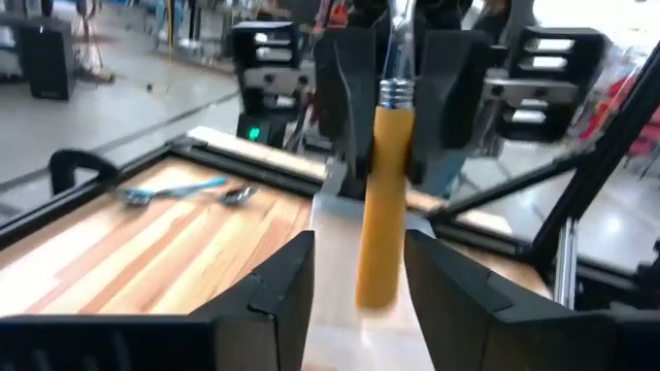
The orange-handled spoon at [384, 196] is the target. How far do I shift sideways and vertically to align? Lining the jaws up with the orange-handled spoon at [384, 196] requires a translation of 0.009 metres to the right and 0.010 metres up.
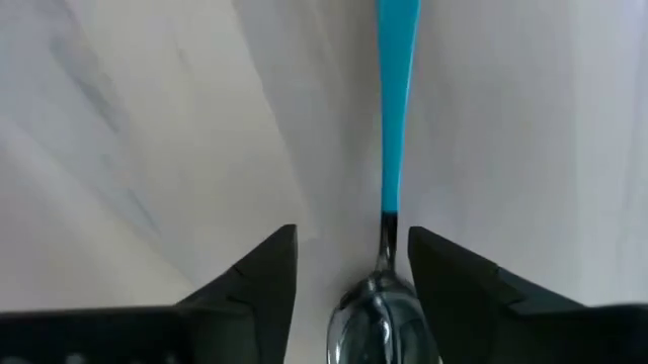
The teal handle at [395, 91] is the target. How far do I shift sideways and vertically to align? Lining the jaws up with the teal handle at [395, 91] requires a translation of 0.008 metres to the right and 0.047 metres up.
